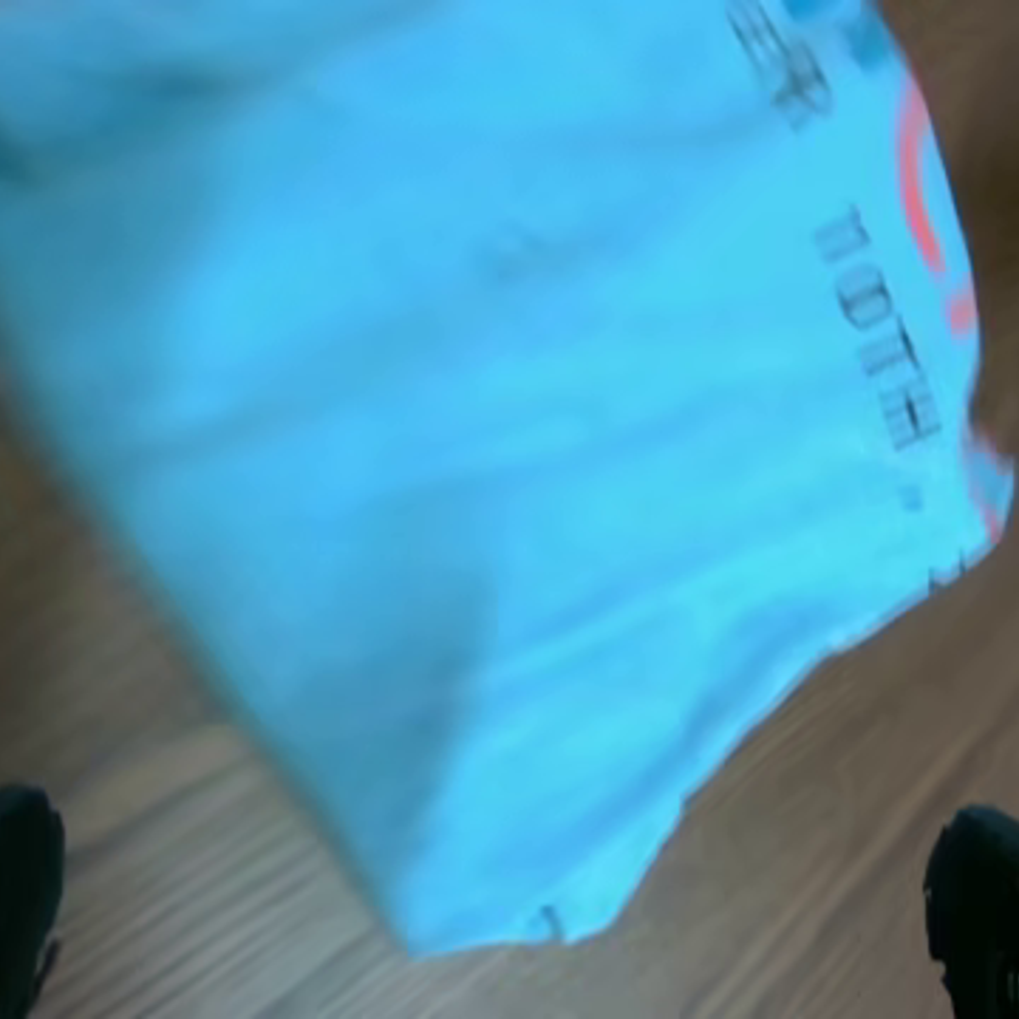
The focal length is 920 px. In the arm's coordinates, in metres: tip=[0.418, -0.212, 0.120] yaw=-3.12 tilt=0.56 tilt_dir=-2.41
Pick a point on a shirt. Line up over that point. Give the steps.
Shirt: pixel (474, 485)
Where the gripper would land: (277, 627)
Offset right in the picture ≈ 0.041 m
Offset up in the picture ≈ 0.029 m
Picture right, in the arm's axes = (cos(yaw), sin(yaw)) = (cos(-3.12), sin(-3.12)) = (-1.000, -0.022)
Picture up, in the arm's axes = (-sin(yaw), cos(yaw)) = (0.022, -1.000)
Move = offset right × picture right + offset up × picture up = 0.041 × (-1.000, -0.022) + 0.029 × (0.022, -1.000) = (-0.040, -0.030) m
Target = tip + move = (0.418, -0.212) + (-0.040, -0.030) = (0.378, -0.242) m
Length of the move = √((-0.040)² + (-0.030)²) = 0.050 m
Lined up to begin with (within 0.02 m)? 0.050 ≥ 0.02, so no
